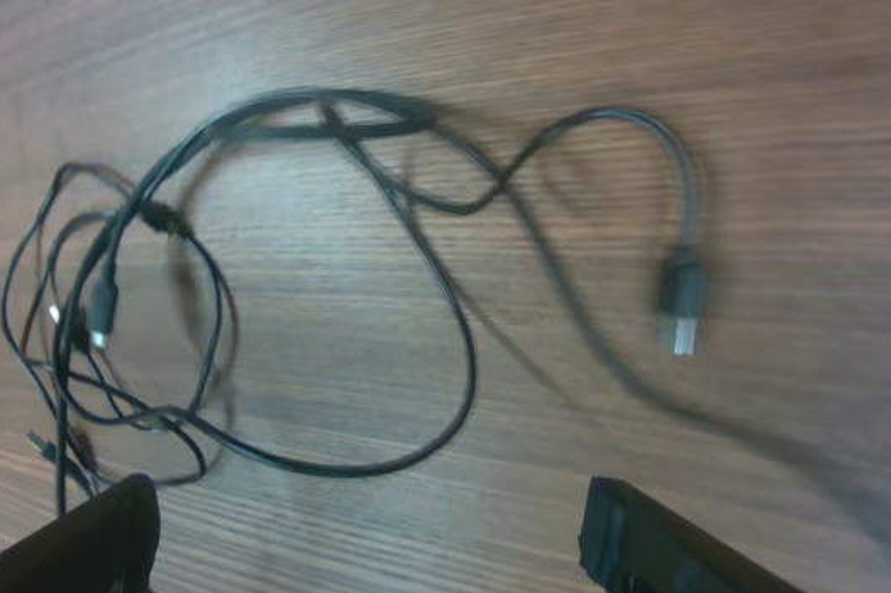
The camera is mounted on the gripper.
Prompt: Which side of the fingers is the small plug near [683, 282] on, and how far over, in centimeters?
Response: 9.9 to the right

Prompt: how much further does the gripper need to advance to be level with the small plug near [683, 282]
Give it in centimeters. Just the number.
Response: 9.5

